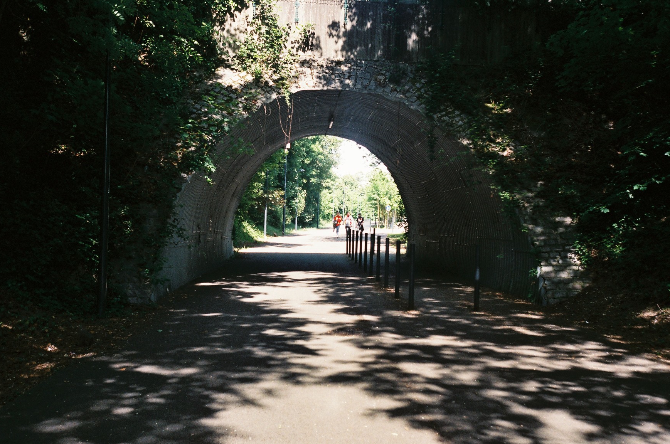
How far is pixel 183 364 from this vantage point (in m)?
6.20

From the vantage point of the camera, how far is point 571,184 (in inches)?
471

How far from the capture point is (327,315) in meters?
9.56

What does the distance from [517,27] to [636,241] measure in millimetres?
6988

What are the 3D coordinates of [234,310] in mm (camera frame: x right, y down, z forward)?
(-1747, 1533, 9867)

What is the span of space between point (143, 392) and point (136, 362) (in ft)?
3.96

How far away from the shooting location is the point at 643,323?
851 centimetres

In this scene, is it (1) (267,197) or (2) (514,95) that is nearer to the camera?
(2) (514,95)

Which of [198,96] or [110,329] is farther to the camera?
[198,96]

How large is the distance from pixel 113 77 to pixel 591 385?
8.60 metres

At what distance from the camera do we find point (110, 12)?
26.6 ft

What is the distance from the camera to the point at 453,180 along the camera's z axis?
1478cm

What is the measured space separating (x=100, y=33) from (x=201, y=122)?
4.03 m

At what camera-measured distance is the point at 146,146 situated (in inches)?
399

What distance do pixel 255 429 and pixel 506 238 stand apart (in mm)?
9375

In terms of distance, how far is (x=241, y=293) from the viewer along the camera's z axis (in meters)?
12.2

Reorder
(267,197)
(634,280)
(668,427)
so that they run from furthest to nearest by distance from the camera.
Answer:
(267,197)
(634,280)
(668,427)

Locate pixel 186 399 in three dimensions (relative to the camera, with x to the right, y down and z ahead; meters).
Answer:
(-1.30, 1.55, 4.97)

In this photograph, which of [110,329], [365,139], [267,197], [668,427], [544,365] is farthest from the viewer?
[267,197]

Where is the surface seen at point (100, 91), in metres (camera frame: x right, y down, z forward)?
(-3.68, -2.04, 8.98)

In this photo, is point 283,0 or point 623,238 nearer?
point 623,238

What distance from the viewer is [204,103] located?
41.1ft

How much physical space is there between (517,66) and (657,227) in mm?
6131
